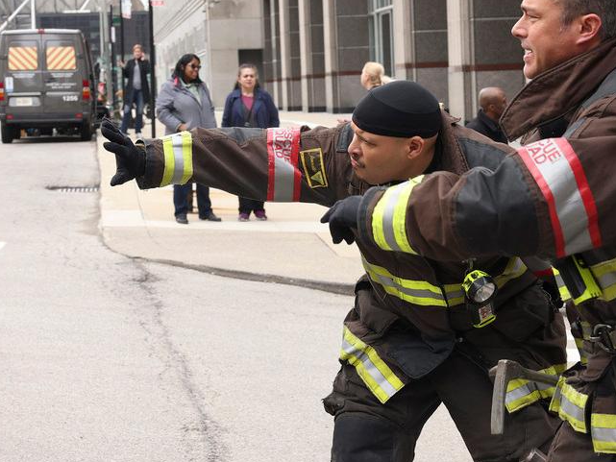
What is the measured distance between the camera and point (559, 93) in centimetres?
308

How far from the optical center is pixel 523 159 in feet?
9.14

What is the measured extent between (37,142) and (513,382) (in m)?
28.3

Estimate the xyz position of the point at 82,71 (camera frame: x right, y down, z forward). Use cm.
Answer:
(-499, -353, 3080)

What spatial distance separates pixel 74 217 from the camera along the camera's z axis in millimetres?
16088

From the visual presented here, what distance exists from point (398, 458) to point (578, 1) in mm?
1406

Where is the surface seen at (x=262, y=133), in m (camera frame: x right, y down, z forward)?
(-0.13, -0.29, 4.08)

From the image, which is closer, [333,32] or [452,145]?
[452,145]

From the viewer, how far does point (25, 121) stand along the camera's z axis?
3023 cm

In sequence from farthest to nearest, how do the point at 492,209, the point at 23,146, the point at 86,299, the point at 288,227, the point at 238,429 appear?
the point at 23,146 → the point at 288,227 → the point at 86,299 → the point at 238,429 → the point at 492,209

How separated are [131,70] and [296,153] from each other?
22.4m

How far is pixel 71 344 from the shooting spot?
8650 mm

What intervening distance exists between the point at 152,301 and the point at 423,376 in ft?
21.8

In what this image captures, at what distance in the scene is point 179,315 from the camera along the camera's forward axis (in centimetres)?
977

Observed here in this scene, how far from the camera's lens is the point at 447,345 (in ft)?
12.8

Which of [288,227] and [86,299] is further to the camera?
[288,227]

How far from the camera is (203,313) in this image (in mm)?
9840

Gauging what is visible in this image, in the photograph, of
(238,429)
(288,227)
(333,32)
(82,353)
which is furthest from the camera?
(333,32)

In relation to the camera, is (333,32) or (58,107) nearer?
(58,107)

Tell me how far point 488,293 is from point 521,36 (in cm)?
86

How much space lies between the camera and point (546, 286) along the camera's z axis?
4.20 meters

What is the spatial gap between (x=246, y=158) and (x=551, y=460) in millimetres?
1295

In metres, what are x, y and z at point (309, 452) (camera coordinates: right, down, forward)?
(0.01, 0.98, 6.18)
